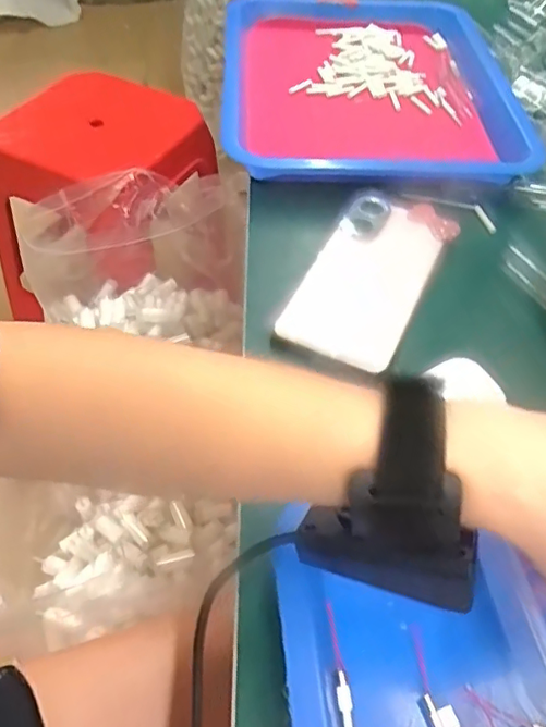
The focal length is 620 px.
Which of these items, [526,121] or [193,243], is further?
[193,243]

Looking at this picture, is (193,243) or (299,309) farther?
(193,243)

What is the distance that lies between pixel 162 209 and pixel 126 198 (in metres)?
0.073

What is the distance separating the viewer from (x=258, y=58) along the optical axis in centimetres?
63.6

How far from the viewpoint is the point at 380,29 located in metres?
0.692

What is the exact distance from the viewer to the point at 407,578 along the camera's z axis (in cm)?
25.1

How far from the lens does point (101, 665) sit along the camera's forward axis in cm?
47.9

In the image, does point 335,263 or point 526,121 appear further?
point 526,121

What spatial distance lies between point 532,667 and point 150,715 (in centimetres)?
31.0

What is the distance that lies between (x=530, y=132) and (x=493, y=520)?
1.402 ft

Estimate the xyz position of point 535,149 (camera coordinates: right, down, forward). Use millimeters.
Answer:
(217, -177, 506)

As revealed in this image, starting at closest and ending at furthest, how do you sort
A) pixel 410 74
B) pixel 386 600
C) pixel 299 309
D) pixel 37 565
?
pixel 386 600 < pixel 299 309 < pixel 410 74 < pixel 37 565

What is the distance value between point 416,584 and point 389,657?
0.055 metres

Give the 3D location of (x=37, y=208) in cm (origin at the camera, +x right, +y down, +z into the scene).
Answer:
(-30.2, -19.9, 77.7)

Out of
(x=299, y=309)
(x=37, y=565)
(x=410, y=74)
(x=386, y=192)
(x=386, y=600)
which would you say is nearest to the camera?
(x=386, y=600)

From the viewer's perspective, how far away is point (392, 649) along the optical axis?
0.936 ft

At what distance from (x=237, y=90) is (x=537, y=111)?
26.8cm

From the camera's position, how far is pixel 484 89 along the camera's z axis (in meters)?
0.593

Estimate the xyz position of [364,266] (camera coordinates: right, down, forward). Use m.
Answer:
(0.066, -0.071, 0.446)

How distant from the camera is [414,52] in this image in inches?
26.35

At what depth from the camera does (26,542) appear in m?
0.712

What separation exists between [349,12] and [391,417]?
2.126 feet

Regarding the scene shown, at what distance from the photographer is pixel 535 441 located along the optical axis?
0.737 feet
